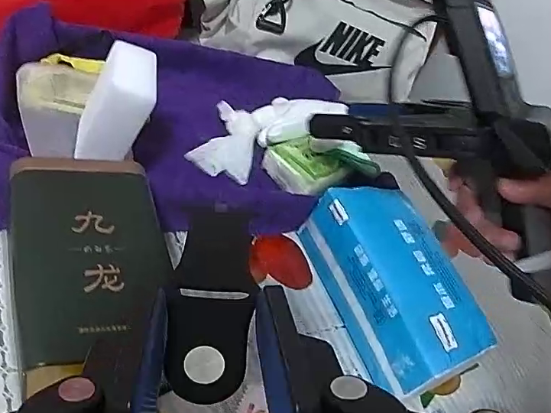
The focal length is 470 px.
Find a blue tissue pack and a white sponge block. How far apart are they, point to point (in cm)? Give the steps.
Blue tissue pack: at (414, 323), depth ~ 26.4 cm
White sponge block: at (121, 102), depth ~ 27.1 cm
Gap across the image ~ 22.5 cm
Depth gap = 27.1 - 26.4 = 0.7 cm
Straight-line distance = sqrt(gap across the image**2 + depth gap**2) = sqrt(22.5**2 + 0.7**2) = 22.5 cm
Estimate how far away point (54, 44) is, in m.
0.40
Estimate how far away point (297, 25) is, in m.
0.49
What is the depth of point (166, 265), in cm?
22.6
